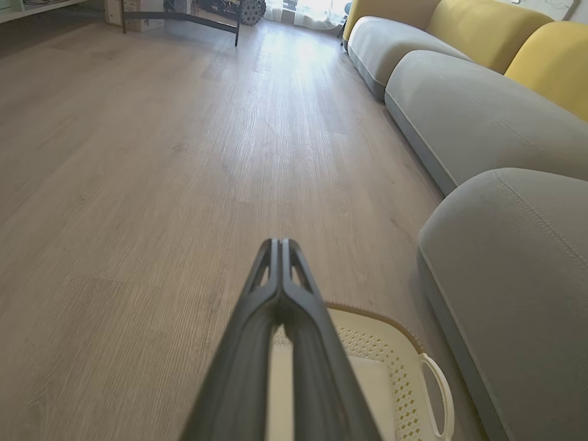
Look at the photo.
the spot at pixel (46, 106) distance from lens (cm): 98
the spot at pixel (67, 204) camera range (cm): 69
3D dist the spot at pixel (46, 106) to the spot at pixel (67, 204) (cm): 55
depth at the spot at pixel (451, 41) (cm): 205
